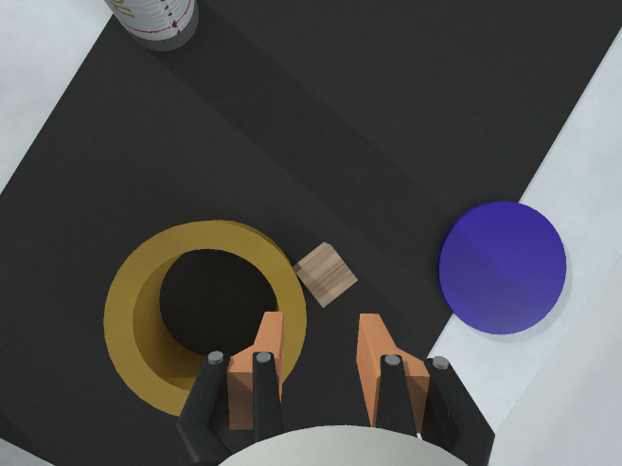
1. Looking at this photo, what's the depth of the coaster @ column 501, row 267? In cm, please.
25.2 centimeters
2. How far are the fingers' ends from the roll of tape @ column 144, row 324? In cm, please.
11.2 centimeters
3. how much further does the gripper need to advance to be level with the block
In cm, please.
7.1 centimeters
4. Pixel column 127, row 23 vs. pixel column 102, row 256 — which is nearer the gripper?
pixel column 102, row 256
